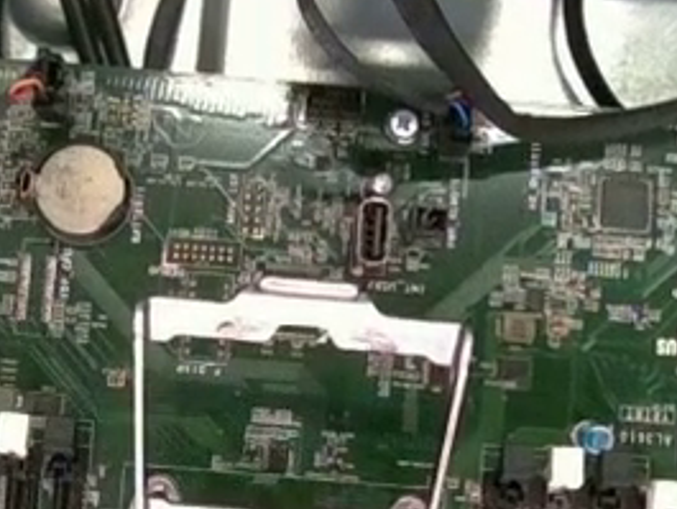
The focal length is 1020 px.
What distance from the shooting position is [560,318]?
0.23 metres

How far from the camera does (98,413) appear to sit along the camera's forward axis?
22.1 cm

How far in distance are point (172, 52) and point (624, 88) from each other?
110 millimetres

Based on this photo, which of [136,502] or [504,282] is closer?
[136,502]

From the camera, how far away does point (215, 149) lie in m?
0.23

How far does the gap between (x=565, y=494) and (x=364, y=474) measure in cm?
4.3

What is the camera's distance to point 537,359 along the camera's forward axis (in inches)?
9.05

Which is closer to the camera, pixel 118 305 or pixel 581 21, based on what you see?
pixel 118 305

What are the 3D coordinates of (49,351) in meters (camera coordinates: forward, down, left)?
(0.222, 0.022, 0.065)

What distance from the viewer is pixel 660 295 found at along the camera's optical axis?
234 millimetres

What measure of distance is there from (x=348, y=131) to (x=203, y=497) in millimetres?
89

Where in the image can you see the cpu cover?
(300, 326)

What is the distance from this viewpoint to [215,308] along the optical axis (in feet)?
0.72

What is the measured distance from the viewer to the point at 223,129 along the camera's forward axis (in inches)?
9.17

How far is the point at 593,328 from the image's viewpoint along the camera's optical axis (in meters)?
0.23

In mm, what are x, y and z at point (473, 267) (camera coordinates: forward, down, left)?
(232, 3, -30)

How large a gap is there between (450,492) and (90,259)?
0.314 feet

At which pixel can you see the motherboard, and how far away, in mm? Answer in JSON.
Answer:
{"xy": [660, 377], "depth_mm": 231}
